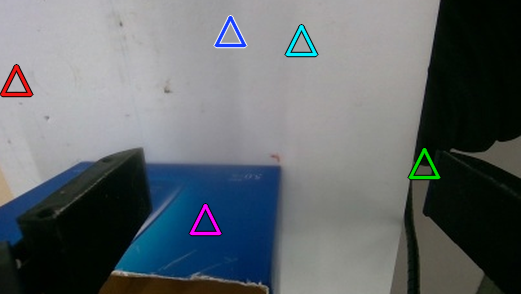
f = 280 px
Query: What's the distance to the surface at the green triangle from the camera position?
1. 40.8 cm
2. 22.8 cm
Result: 1. 40.8 cm
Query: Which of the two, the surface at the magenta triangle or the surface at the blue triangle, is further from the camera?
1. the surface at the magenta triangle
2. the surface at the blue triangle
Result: 2. the surface at the blue triangle
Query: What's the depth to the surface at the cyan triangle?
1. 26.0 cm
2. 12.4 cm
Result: 1. 26.0 cm
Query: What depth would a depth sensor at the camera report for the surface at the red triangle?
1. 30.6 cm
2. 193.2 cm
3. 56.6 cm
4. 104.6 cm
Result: 1. 30.6 cm
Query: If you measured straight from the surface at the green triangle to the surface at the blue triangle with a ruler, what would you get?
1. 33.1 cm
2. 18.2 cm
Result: 1. 33.1 cm
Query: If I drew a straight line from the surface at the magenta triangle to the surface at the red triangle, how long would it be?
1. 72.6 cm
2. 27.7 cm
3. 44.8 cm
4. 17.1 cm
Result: 2. 27.7 cm
